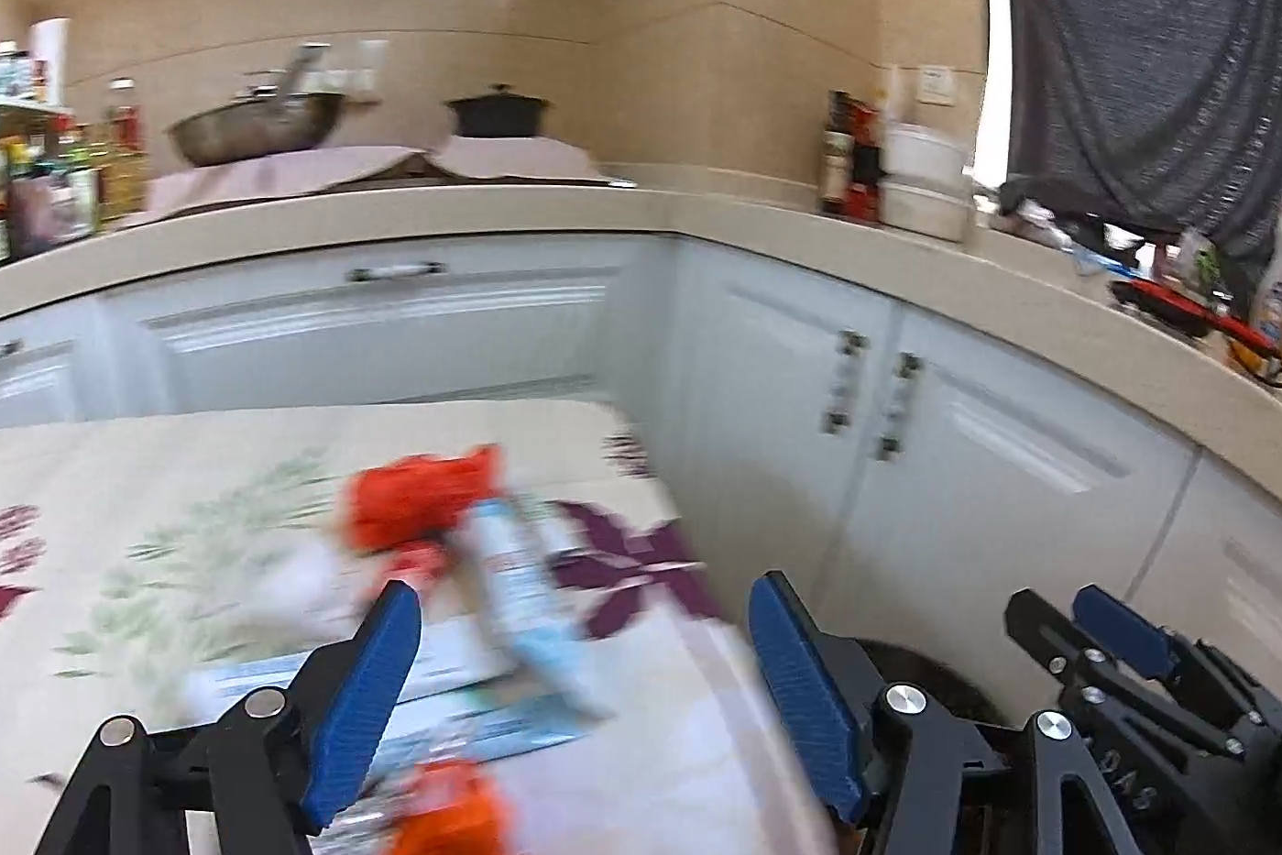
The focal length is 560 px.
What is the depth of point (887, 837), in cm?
4.7
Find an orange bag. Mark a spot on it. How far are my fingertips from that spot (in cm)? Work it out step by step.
Where the fingertips would meet: at (583, 591), depth ≈ 13.1 cm
Orange bag: at (415, 497), depth ≈ 28.9 cm
Forward = object depth - fingertip depth = 28.9 - 13.1 = 15.8 cm
Right of the fingertips ≈ -8.9 cm
Down from the fingertips ≈ -0.7 cm
Distance = √(forward² + right² + down²) = √(15.8² + (-8.9)² + (-0.7)²) = 18.1 cm
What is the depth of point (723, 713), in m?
0.21
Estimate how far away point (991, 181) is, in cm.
77.6
